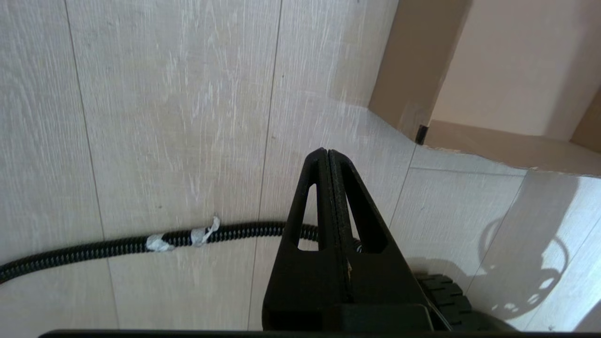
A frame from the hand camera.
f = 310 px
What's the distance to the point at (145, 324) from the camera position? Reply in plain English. The distance between the lens and the point at (145, 324) is 47.0 cm.
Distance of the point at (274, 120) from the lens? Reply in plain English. The image puts the point at (274, 120) at a depth of 37.1 cm.
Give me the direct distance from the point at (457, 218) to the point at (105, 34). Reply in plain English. Taking depth into account, the point at (457, 218) and the point at (105, 34) are 52.2 cm apart.
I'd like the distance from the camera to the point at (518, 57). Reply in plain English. The image puts the point at (518, 57) at a depth of 37.5 cm.
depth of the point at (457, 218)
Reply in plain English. The point at (457, 218) is at a depth of 48.1 cm.
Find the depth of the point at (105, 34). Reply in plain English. The camera sees the point at (105, 34) at a depth of 30.8 cm.
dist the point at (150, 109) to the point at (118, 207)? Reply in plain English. Going straight from the point at (150, 109) to the point at (118, 207) covers 14.0 cm.
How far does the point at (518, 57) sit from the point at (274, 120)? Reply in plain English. The distance of the point at (274, 120) from the point at (518, 57) is about 31.1 cm.
